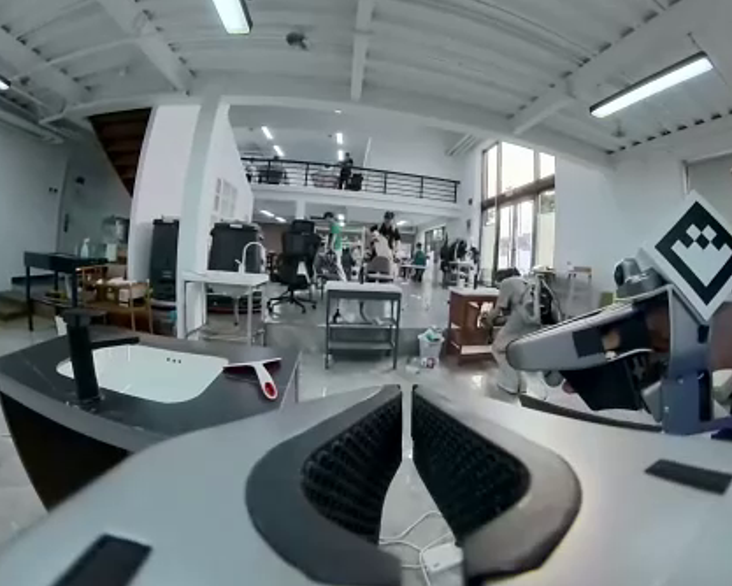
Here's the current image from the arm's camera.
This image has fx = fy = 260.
Q: What's the 3D distance the spot at (x=223, y=118) to the spot at (x=248, y=288)? Measure in m. Return JSON.
A: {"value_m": 1.94}
Q: Determine the additional camera distance of the spot at (x=316, y=255) over the spot at (x=248, y=288). Measure in m. Return JSON.
A: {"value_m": 1.08}
Q: What's the z-distance of the spot at (x=218, y=334) from the camera? Measure in m. Return JSON.
A: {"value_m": 2.49}
Q: What is the Euclidean distance between the spot at (x=346, y=362) and the spot at (x=218, y=334)? Measure in m. Return JSON.
A: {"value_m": 1.28}
Q: Between the spot at (x=316, y=255) and the spot at (x=341, y=95), how far is it? Measure in m. Return JSON.
A: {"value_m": 1.94}
